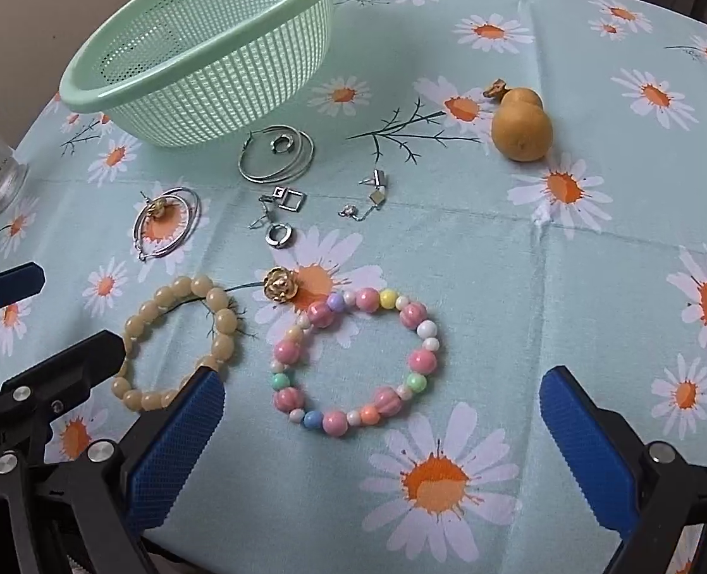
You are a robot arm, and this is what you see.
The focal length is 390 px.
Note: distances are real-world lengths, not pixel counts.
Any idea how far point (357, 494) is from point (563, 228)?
roughly 14.6 centimetres
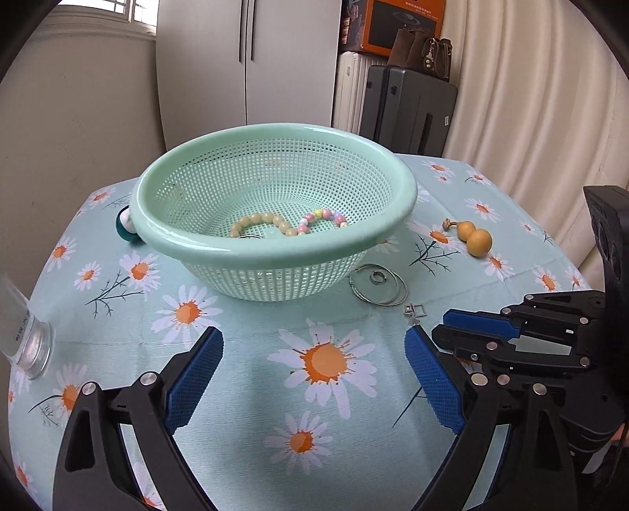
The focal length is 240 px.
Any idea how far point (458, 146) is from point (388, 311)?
roughly 117.0 centimetres
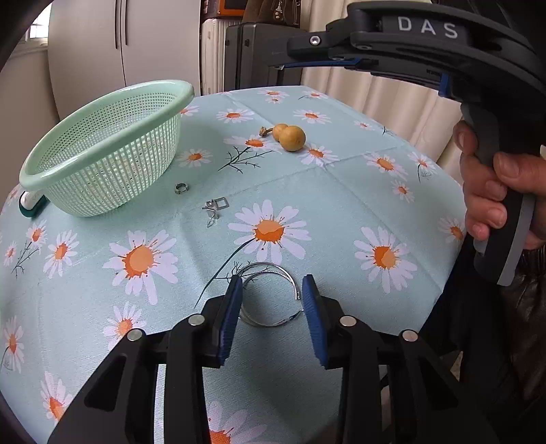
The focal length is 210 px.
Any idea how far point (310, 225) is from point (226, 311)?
roughly 10.9 centimetres
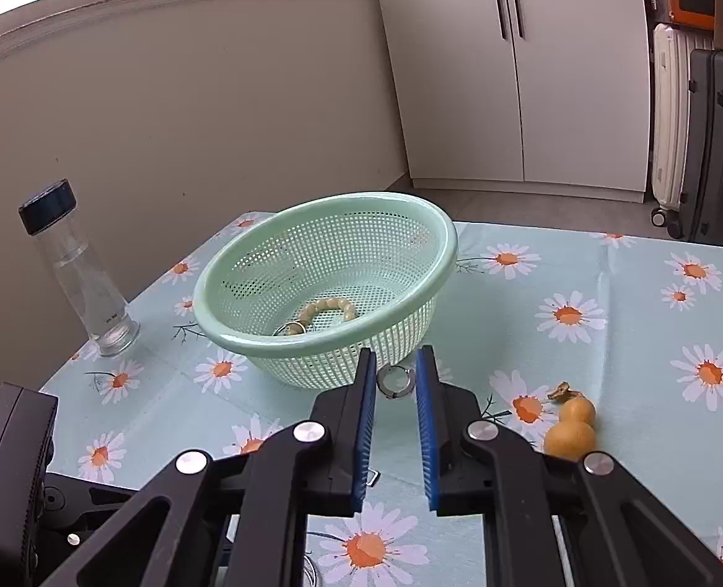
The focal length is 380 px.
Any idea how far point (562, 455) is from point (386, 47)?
roughly 157.5 centimetres
